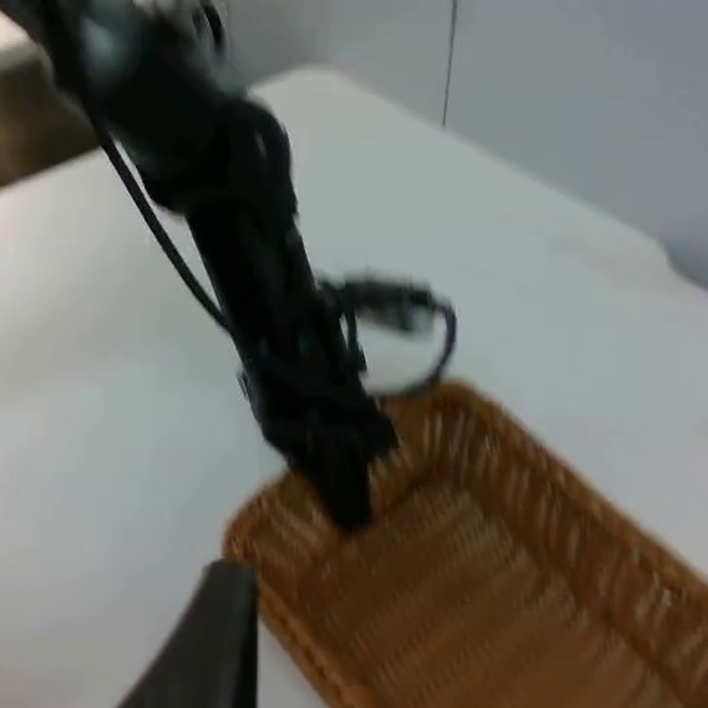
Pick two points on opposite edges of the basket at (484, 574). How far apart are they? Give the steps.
Physical size: about 24.3 cm
Edge pixels: (224, 544), (661, 544)
Apparent size = 661 - 224 = 437 px
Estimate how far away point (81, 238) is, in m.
0.861
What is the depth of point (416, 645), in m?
0.526
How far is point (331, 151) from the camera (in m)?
0.963
